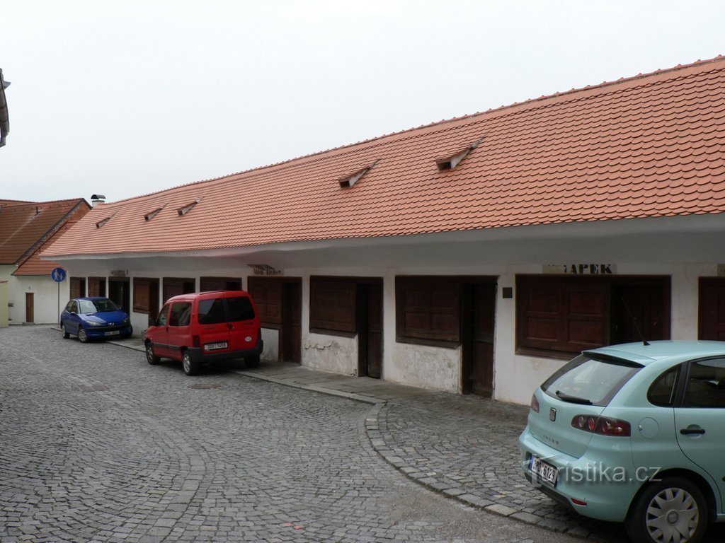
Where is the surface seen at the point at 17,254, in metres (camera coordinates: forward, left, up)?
(37.72, 19.54, 0.94)

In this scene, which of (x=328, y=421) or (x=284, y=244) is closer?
(x=328, y=421)

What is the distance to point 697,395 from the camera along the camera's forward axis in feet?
16.6

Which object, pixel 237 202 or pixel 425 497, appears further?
pixel 237 202

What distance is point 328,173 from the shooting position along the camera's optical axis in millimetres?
18281

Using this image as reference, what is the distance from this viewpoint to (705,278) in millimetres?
8586

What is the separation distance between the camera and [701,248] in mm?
8484

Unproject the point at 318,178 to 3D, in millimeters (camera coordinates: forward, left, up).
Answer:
(18391, 1221, 2570)

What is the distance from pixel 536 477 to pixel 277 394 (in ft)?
25.2

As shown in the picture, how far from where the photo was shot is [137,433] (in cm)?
934

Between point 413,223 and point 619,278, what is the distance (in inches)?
156

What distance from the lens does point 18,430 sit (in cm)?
941

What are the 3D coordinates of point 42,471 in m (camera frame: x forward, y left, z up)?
(7.32, 3.51, -2.21)

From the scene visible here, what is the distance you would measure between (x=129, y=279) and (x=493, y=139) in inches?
693

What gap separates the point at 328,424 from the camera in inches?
389

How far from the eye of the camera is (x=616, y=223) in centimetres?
884

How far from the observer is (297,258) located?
15.9m

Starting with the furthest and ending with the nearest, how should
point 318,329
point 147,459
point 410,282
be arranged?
point 318,329, point 410,282, point 147,459

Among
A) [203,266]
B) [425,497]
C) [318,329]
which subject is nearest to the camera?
[425,497]

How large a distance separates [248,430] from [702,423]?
631 centimetres

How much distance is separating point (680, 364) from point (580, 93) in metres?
9.22

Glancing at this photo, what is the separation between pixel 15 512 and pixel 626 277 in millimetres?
7998
